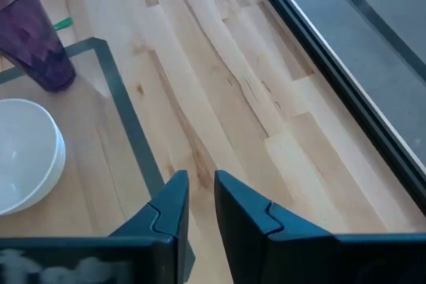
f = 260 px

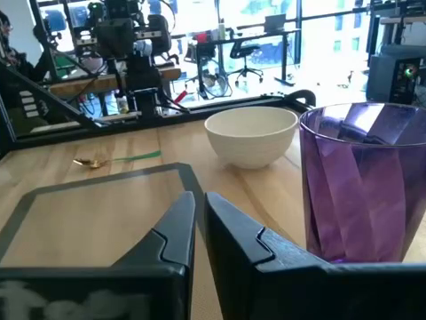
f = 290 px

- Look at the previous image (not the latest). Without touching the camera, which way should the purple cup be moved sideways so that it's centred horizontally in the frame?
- right
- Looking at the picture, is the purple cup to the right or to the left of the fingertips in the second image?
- right
